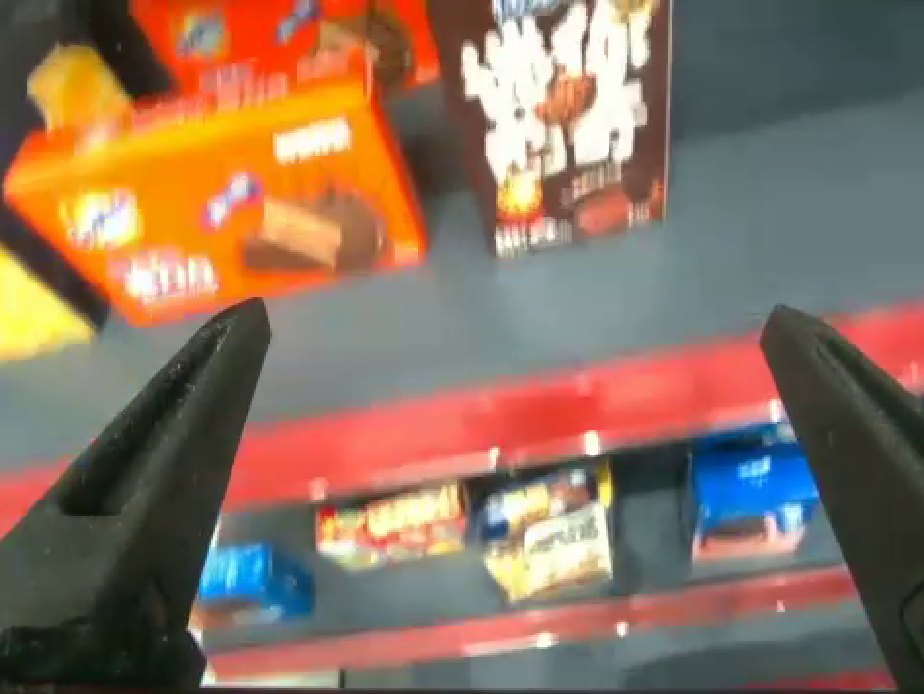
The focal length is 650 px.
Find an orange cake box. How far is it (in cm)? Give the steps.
Pixel: (219, 198)
Edge pixels: (52, 241), (398, 151)
Apparent size = sqrt((398 - 52)**2 + (241 - 151)**2) = 358 px
Physical size ~ 17.8 cm
Depth = focal length * physical size / apparent size = 650 * 17.8 / 358 = 32.3 cm
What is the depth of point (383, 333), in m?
0.33
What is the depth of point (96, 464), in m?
0.08
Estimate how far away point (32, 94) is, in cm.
43.0
